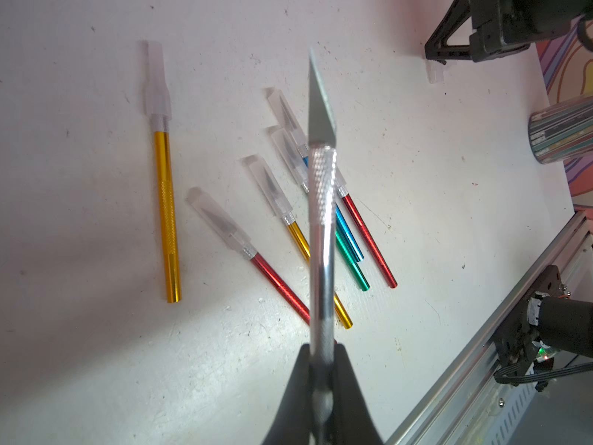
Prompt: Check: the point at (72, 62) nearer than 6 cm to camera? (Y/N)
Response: N

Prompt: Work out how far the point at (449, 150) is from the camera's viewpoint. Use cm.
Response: 27.3 cm.

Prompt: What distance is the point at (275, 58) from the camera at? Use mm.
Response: 191 mm, roughly.

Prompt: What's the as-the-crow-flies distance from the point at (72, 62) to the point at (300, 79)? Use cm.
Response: Approximately 13.7 cm.

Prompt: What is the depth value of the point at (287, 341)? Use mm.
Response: 182 mm or so.

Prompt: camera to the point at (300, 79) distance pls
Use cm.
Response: About 19.8 cm.

